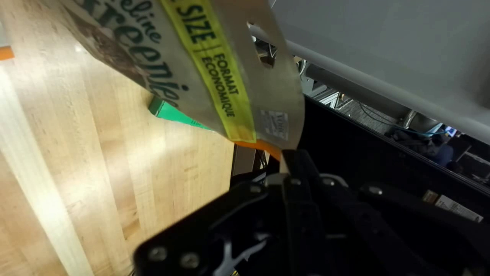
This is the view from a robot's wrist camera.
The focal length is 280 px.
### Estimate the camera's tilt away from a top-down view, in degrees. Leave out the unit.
57

